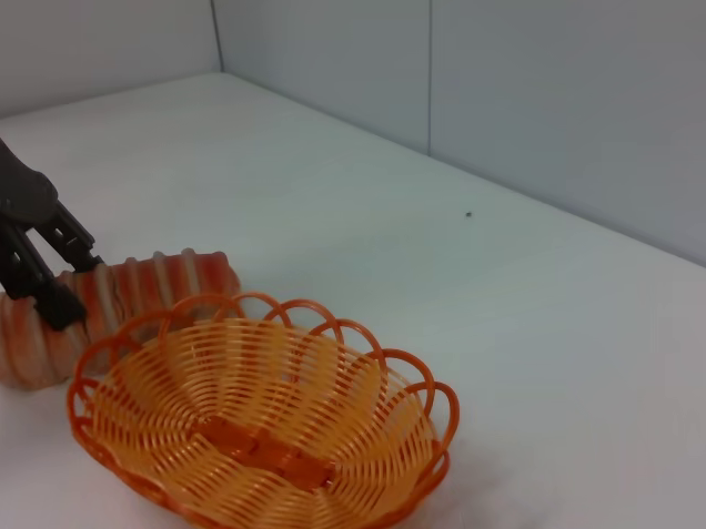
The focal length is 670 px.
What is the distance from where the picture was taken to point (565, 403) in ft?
1.104

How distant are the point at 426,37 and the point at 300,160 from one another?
0.161m

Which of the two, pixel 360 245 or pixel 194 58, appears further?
pixel 194 58

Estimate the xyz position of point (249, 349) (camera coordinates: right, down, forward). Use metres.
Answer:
(-0.054, 0.044, 0.349)

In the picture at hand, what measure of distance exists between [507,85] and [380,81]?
0.545 feet

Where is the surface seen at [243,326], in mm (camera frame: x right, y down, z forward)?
(-57, 33, 352)

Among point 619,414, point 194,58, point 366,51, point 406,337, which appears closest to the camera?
point 619,414

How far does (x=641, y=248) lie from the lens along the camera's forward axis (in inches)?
18.14

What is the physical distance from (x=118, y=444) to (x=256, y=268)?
0.622ft

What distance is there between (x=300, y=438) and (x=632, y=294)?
0.753 ft

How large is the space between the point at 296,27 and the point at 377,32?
0.148 meters

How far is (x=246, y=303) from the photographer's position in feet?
1.411

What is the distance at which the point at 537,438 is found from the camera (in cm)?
31.8

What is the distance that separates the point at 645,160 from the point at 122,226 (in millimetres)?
388

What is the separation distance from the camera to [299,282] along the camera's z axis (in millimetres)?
449

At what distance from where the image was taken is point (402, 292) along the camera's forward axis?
43.1cm

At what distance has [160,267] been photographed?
1.300ft

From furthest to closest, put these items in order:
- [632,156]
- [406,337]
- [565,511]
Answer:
1. [632,156]
2. [406,337]
3. [565,511]

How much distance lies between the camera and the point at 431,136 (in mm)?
620

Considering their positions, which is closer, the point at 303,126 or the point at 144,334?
the point at 144,334

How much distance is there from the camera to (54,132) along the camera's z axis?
746mm

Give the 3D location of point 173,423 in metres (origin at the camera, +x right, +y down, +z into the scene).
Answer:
(-0.086, 0.076, 0.325)

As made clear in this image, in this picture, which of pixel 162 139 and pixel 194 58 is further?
pixel 194 58
